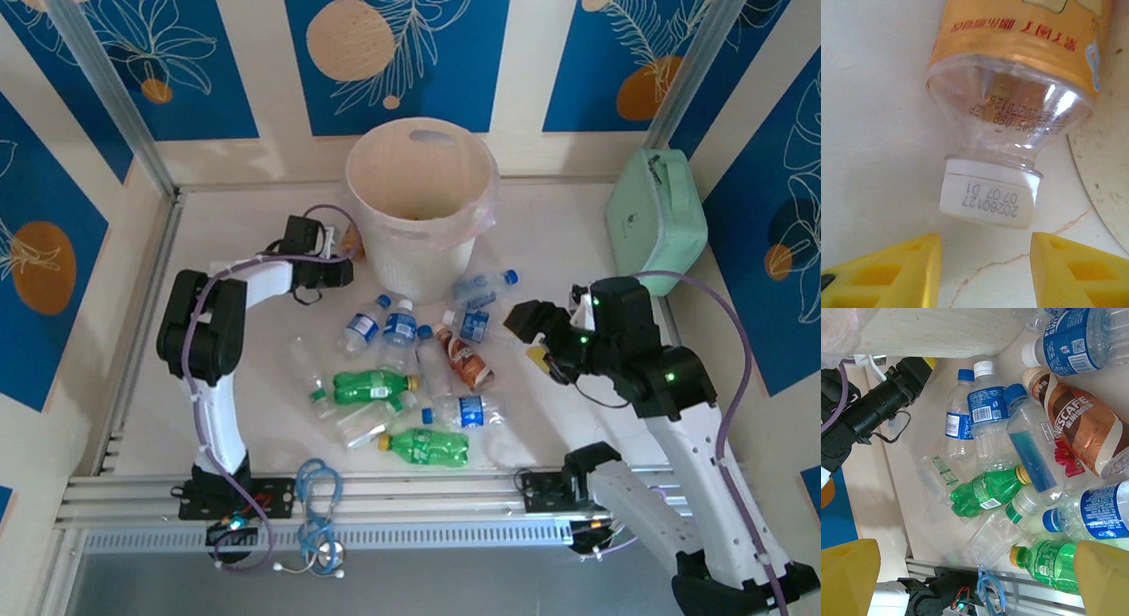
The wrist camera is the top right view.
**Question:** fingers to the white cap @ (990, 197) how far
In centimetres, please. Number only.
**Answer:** 3.1

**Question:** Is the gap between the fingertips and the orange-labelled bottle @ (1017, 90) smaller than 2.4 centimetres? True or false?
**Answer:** False

